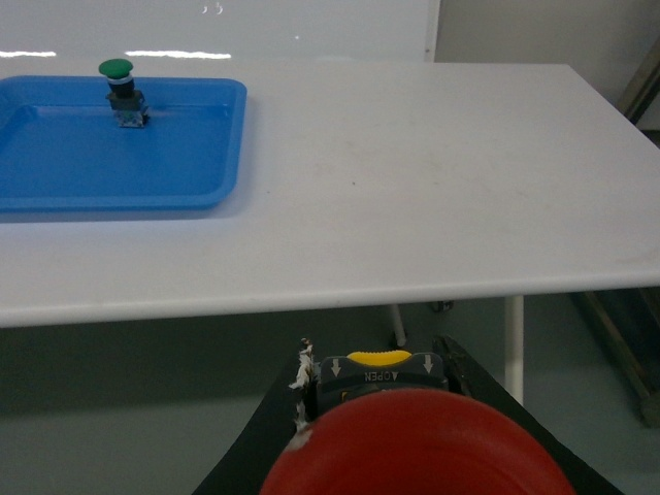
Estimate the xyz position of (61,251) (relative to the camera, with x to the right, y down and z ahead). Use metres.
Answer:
(-0.264, -0.009, 0.398)

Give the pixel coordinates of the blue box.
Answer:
[102, 170]

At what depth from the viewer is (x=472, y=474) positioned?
64mm

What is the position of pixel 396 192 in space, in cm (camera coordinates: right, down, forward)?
(6.7, -7.9, 48.7)

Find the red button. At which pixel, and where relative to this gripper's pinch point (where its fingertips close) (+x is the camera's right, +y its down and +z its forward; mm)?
(419, 444), offset (3, 5, -37)

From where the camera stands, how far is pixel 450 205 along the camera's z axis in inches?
18.83

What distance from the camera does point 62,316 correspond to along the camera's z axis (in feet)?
1.176

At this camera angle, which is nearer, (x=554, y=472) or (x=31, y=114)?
(x=554, y=472)

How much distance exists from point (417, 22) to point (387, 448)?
0.789m

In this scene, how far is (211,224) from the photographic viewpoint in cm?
43.2

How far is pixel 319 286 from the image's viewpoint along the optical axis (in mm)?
390

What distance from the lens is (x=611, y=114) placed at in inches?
25.68

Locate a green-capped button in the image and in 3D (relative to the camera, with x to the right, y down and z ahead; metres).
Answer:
(122,88), at (-0.258, -0.206, 0.499)

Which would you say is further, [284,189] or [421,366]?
[284,189]

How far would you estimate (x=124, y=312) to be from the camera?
364 millimetres

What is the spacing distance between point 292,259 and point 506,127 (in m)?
0.396

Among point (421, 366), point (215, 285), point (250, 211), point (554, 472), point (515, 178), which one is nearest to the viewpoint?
point (554, 472)

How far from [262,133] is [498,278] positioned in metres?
0.343

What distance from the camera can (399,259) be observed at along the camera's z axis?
419mm

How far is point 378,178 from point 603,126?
0.388 metres
